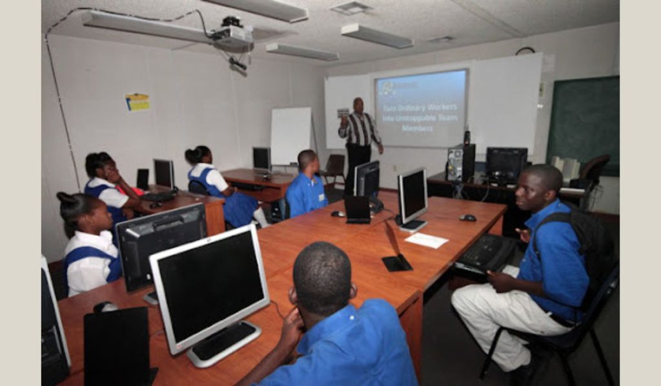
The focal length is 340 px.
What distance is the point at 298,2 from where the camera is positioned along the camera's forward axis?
306cm

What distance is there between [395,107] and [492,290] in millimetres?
5097

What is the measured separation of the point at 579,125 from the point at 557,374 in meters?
4.13

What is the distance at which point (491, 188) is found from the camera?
156 inches

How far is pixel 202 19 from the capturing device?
346 centimetres

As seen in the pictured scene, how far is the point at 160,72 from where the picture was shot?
4895mm

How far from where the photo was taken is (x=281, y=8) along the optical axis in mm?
2982

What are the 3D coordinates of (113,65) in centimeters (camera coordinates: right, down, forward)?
(-286, -168, 444)

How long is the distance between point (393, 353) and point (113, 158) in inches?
188

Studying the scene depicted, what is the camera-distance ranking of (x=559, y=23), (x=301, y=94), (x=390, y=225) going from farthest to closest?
(x=301, y=94) > (x=559, y=23) > (x=390, y=225)

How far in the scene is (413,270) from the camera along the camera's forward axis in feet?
6.26

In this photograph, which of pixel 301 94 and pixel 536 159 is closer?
pixel 536 159

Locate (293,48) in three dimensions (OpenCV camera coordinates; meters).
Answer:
(-0.53, -2.05, 4.79)

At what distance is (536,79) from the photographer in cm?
504

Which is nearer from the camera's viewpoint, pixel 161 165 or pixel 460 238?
pixel 460 238

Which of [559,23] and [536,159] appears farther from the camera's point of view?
[536,159]

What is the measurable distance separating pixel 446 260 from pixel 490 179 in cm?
245

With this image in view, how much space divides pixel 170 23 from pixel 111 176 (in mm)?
1736

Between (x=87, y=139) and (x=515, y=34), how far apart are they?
6064mm

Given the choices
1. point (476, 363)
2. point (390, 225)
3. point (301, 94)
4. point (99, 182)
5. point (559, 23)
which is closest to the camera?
point (476, 363)

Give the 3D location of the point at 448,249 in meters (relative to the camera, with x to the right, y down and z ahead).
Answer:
(0.76, 0.37, 2.17)

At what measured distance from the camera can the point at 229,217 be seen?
4.11 m

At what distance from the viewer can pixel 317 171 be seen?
3.38 m
